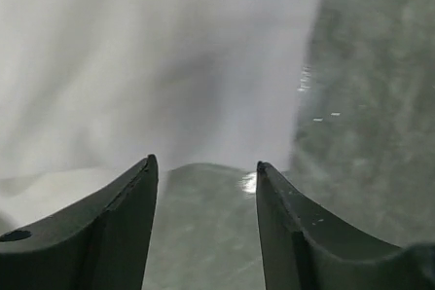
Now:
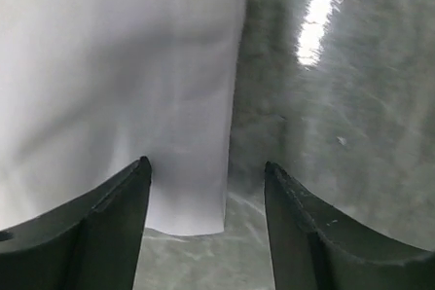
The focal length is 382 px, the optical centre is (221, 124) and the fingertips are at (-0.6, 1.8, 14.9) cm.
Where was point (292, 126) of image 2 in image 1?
[331, 92]
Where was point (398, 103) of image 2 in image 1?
[399, 84]
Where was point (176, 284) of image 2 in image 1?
[228, 215]
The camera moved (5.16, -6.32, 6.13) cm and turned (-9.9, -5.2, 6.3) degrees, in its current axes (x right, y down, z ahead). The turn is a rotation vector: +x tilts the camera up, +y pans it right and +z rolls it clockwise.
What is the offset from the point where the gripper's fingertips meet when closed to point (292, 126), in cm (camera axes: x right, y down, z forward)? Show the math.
Match in image 1: (331, 92)
Lens distortion: small
Corrected for the turn = (331, 92) rotated by (9.9, 5.2, -6.3) degrees = (366, 7)
Parallax in y = 7 - 126 = -119 px
Pixels from centre = 7 - 124 = -117 px
Depth = (focal length * move down - pixels from centre * move ahead) / parallax = (382 * (-6.32) - (-117) * 6.13) / (-119) = (-2414.24 - (-717.21)) / (-119) = -1697.03 / (-119) = 14.3 cm
Right of the camera = (x - centre x) * depth / focal length = (292 - 221) * 14.3 / 382 = 2.7 cm
Down from the camera = (y - centre y) * depth / focal length = (126 - 124) * 14.3 / 382 = 0.1 cm
Offset = (right, down, depth) - fingertips = (2.7, 0.1, 14.3) - (-0.6, 1.8, 14.9) = (3.3, -1.7, -0.6) cm
If I closed now, would that point be between the fingertips? maybe
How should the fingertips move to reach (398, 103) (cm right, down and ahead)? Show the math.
Match in image 1: (399, 84)
Lens distortion: small
Corrected for the turn = (399, 84) rotated by (9.9, 5.2, -6.3) degrees = (442, -12)
Parallax in y = -12 - 103 = -115 px
Pixels from centre = -12 - 124 = -136 px
Depth = (focal length * move down - pixels from centre * move ahead) / parallax = (382 * (-6.32) - (-136) * 6.13) / (-115) = (-2414.24 - (-833.68)) / (-115) = -1580.56 / (-115) = 13.7 cm
Right of the camera = (x - centre x) * depth / focal length = (398 - 221) * 13.7 / 382 = 6.3 cm
Down from the camera = (y - centre y) * depth / focal length = (103 - 124) * 13.7 / 382 = -0.8 cm
Offset = (right, down, depth) - fingertips = (6.3, -0.8, 13.7) - (-0.6, 1.8, 14.9) = (6.9, -2.6, -1.2) cm
If I closed now, would that point be between the fingertips? no
